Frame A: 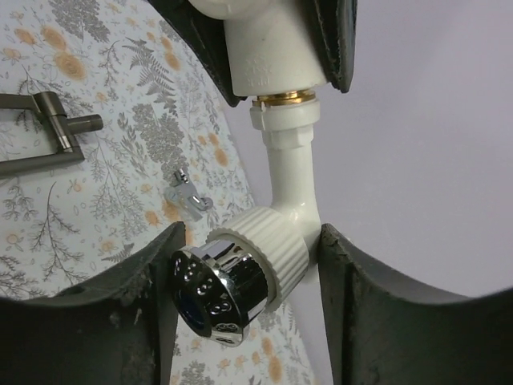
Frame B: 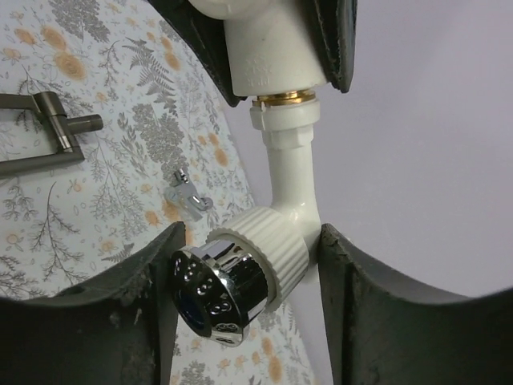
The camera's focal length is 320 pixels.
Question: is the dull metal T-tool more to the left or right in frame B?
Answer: Left.

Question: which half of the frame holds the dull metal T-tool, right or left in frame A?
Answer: Left.

